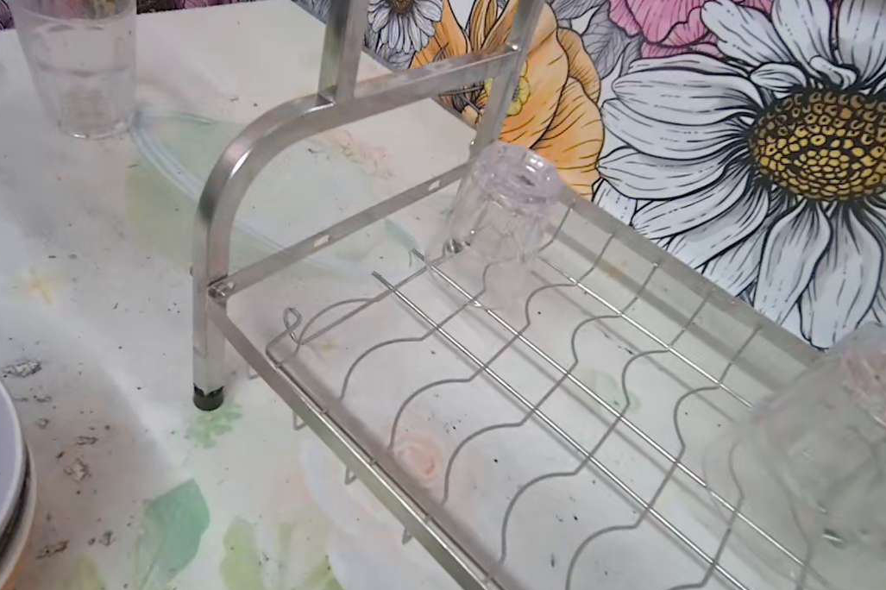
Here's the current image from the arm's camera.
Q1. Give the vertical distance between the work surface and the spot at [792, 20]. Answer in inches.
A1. approx. 7.2 inches

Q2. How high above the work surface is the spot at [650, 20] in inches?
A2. approx. 5.7 inches

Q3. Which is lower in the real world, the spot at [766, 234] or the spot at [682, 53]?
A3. the spot at [766, 234]

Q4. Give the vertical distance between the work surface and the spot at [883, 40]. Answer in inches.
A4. approx. 7.7 inches

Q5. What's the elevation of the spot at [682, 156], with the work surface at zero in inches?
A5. approx. 2.6 inches

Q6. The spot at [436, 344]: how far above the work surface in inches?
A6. approx. 0.0 inches

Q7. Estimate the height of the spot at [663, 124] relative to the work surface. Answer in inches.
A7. approx. 3.2 inches

